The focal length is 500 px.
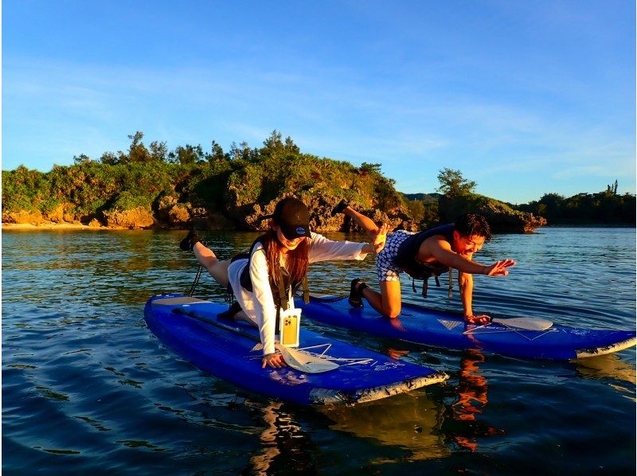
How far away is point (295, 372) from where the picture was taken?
15.7ft

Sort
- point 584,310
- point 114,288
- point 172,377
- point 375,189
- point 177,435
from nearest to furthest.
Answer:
point 177,435 < point 172,377 < point 584,310 < point 114,288 < point 375,189

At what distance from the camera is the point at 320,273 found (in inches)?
608

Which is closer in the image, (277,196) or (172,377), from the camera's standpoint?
(172,377)

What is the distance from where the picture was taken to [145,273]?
556 inches

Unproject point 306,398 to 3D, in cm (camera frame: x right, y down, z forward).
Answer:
(-11, 141, 439)

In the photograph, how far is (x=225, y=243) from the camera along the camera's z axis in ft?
89.0

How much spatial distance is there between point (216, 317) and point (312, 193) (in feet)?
126

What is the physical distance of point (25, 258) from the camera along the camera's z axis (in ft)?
58.3

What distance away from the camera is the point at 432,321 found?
724cm

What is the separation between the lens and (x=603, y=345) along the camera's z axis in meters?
5.83

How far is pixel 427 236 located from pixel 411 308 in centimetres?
181

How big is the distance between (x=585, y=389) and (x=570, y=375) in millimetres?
444

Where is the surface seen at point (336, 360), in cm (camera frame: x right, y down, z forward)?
(18, 124, 507)

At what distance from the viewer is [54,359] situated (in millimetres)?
6035

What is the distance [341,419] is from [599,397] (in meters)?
2.53

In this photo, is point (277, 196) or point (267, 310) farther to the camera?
point (277, 196)

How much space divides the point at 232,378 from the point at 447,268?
11.1 ft

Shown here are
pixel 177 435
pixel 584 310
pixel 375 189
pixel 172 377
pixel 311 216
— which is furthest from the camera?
pixel 375 189

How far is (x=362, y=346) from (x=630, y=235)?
4396 cm

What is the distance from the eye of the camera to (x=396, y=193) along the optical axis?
5444 centimetres

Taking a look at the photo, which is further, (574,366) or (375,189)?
(375,189)

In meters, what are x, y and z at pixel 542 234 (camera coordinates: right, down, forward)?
(19.44, -0.31, 43.25)
